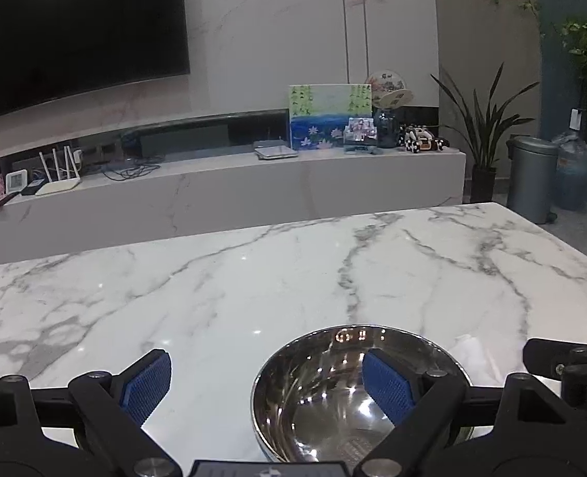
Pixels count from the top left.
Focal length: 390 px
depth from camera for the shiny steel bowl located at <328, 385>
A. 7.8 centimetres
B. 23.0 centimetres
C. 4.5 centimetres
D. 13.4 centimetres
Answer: B.
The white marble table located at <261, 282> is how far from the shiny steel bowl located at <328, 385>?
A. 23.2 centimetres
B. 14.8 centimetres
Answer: A.
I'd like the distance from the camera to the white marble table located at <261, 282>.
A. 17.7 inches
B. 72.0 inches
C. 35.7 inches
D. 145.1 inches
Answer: A.
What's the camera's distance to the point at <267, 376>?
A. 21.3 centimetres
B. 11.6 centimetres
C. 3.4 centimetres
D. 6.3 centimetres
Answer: A.
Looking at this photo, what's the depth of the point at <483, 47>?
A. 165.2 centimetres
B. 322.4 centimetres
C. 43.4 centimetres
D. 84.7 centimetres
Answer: A.
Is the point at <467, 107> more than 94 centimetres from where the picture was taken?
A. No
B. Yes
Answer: B.
